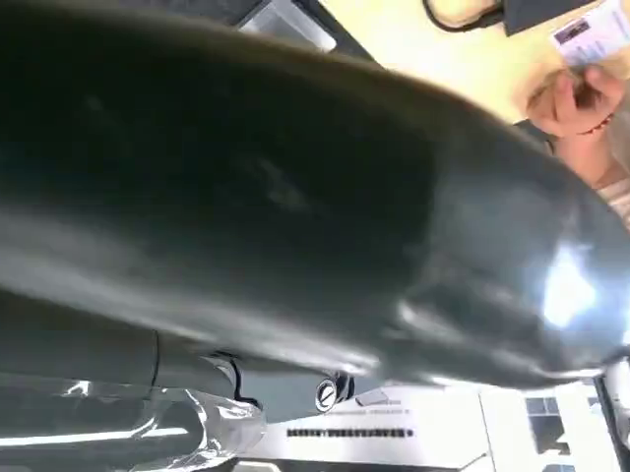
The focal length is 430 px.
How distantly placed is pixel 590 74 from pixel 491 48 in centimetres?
12.2

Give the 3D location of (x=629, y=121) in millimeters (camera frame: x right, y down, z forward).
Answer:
(510, -187, 725)

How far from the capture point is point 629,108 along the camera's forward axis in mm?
724

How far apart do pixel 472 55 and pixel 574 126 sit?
0.548 feet

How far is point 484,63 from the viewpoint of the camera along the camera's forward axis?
17.41 inches

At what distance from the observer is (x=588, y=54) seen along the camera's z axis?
451mm

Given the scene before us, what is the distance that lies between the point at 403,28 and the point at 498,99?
7.38 inches

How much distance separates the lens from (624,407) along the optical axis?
1.477 metres

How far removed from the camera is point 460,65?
1.439ft

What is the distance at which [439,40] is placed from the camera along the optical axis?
402mm

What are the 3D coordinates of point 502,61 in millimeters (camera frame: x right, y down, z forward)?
(188, -176, 442)

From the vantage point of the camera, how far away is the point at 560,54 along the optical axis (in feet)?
1.467

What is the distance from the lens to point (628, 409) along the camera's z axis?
1472 millimetres

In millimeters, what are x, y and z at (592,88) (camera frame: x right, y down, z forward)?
(294, -158, 472)

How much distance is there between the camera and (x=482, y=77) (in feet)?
1.518
